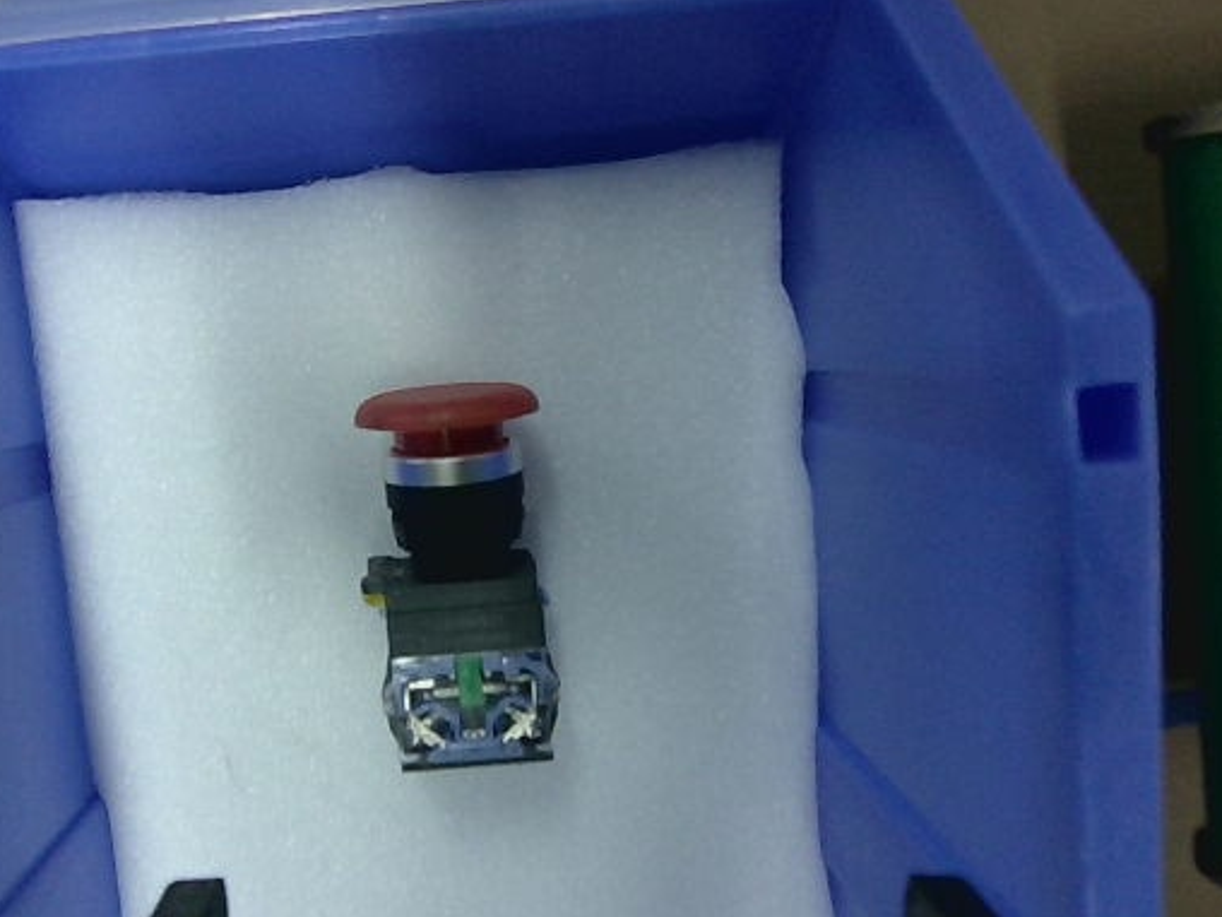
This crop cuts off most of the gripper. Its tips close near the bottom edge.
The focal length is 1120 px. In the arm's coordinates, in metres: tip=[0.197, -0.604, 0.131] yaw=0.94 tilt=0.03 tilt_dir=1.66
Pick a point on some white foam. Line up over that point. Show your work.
White foam: pixel (614, 906)
Going straight down, the gripper lands at: (542, 735)
Gap right in the picture ≈ 0.019 m
Gap up in the picture ≈ -0.053 m
Picture right, in the arm's axes = (cos(yaw), sin(yaw)) = (cos(0.94), sin(0.94)) = (0.590, 0.808)
Picture up, in the arm's axes = (-sin(yaw), cos(yaw)) = (-0.808, 0.590)
Move = gap right · picture right + gap up · picture up = 0.019 · (0.590, 0.808) + (-0.053) · (-0.808, 0.590) = (0.054, -0.016) m
New position = tip + move = (0.197, -0.604) + (0.054, -0.016) = (0.251, -0.620) m
Length of the move = √(0.054² + (-0.016)²) = 0.056 m
Lined up already (within 0.02 m)? 0.056 ≥ 0.02, so no
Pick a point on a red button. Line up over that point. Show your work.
Red button: pixel (443, 417)
Going straight down, the gripper lands at: (542, 735)
Gap right in the picture ≈ -0.019 m
Gap up in the picture ≈ 0.068 m
Picture right, in the arm's axes = (cos(yaw), sin(yaw)) = (cos(0.94), sin(0.94)) = (0.590, 0.808)
Picture up, in the arm's axes = (-sin(yaw), cos(yaw)) = (-0.808, 0.590)
Move = gap right · picture right + gap up · picture up = -0.019 · (0.590, 0.808) + 0.068 · (-0.808, 0.590) = (-0.066, 0.025) m
New position = tip + move = (0.197, -0.604) + (-0.066, 0.025) = (0.131, -0.579) m
Length of the move = √((-0.066)² + 0.025²) = 0.071 m
Lined up already (within 0.02 m)? 0.071 ≥ 0.02, so no
